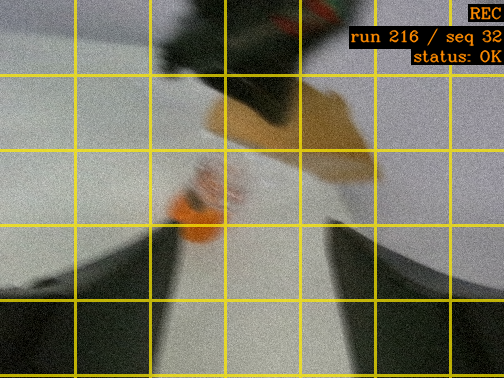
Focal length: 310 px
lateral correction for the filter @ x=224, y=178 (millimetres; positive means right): -37
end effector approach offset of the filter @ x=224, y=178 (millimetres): 165
